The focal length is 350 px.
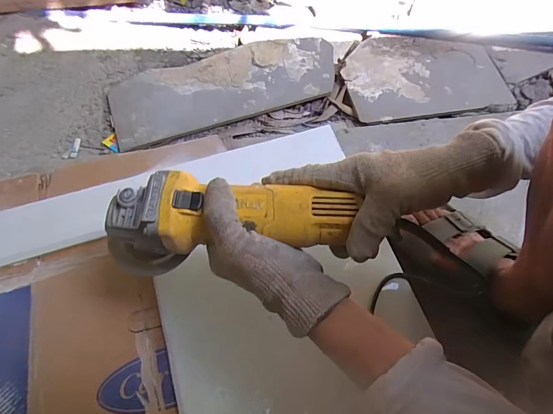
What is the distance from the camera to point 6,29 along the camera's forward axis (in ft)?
2.412

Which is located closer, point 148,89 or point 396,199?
point 396,199

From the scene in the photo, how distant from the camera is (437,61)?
0.738 m

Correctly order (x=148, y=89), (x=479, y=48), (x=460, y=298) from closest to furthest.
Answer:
1. (x=460, y=298)
2. (x=148, y=89)
3. (x=479, y=48)

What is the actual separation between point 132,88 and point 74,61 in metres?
0.162

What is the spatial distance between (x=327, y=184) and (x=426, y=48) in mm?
618

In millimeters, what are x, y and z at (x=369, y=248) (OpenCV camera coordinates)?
(75, 34, 279)

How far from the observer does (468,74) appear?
0.724 meters

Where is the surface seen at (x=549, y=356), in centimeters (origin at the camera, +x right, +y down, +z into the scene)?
(26.0, 14.2, 33.0)

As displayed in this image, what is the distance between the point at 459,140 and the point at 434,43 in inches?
23.31

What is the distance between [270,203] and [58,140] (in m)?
0.519

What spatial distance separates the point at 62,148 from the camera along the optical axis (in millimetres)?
620

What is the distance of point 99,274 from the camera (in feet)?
1.621

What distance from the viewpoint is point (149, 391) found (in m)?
0.444

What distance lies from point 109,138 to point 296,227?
0.492 meters

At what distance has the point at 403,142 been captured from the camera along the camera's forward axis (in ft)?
2.054

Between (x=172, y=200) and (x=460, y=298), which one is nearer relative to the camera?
(x=172, y=200)

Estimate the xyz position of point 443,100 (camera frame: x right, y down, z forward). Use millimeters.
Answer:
(334, -213, 692)

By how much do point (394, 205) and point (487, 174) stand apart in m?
0.098

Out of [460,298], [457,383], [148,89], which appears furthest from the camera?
[148,89]

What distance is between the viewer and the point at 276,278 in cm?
28.4

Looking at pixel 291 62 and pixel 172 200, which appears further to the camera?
pixel 291 62

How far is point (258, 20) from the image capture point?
765mm
